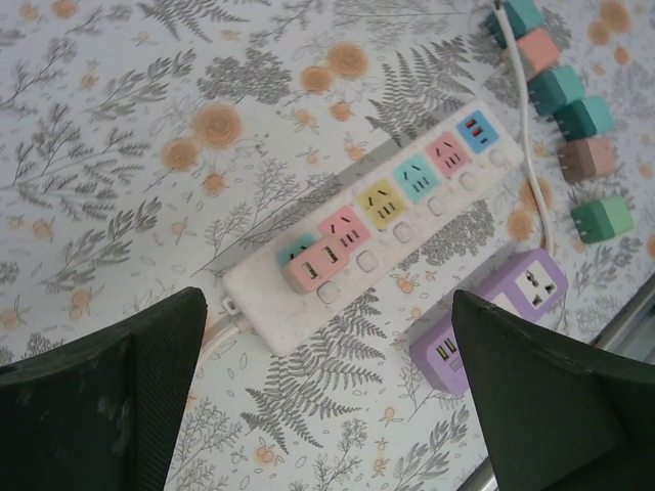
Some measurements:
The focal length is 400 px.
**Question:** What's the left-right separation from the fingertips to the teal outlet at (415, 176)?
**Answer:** 7.7 centimeters right

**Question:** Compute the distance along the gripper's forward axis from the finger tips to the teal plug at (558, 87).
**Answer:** 31.7 centimeters

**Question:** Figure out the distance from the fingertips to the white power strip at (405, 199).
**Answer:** 21.8 centimeters

